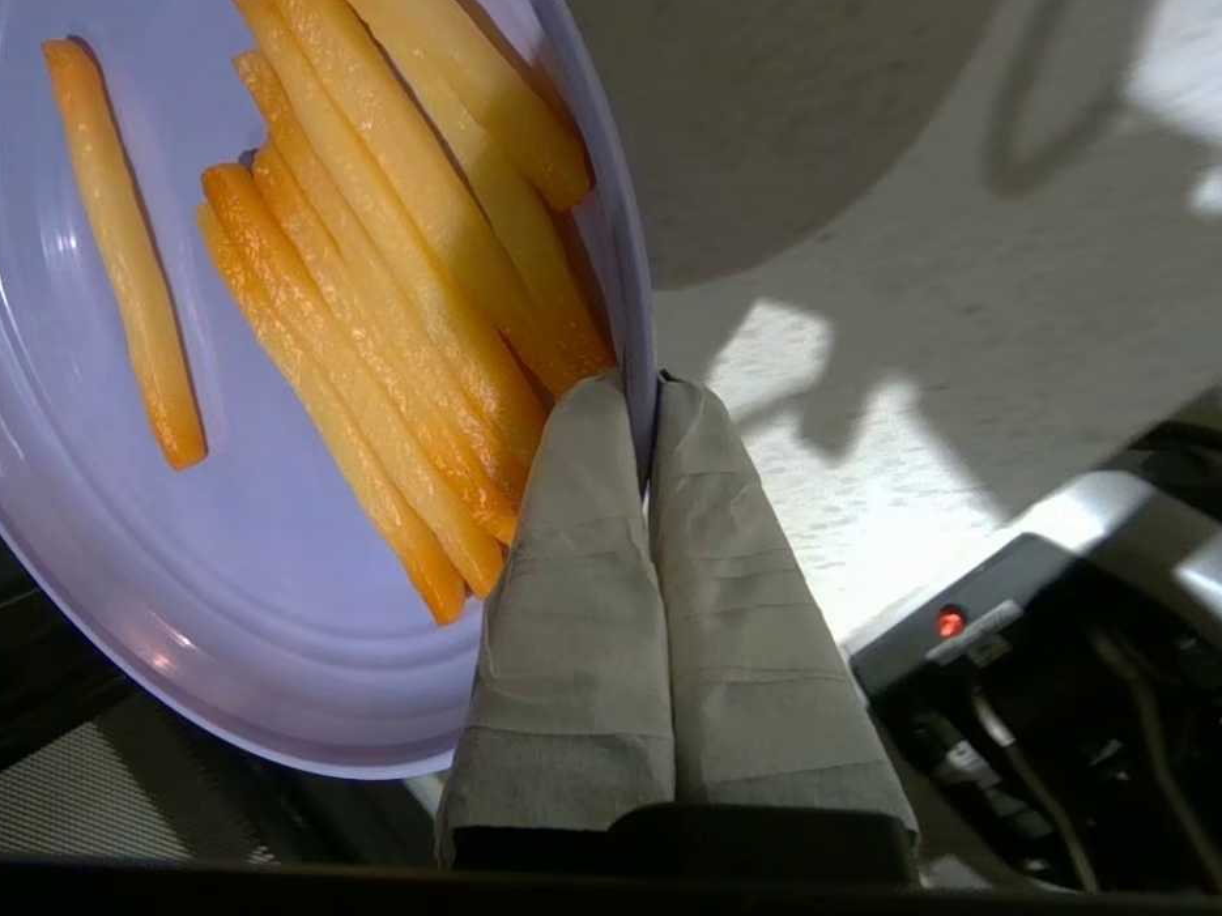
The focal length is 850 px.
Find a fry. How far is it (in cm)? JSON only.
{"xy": [79, 88], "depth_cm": 17.8}
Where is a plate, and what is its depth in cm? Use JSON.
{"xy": [218, 567], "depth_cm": 20.3}
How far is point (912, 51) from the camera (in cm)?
20.3
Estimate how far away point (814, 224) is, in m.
0.229
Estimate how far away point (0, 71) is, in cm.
18.4
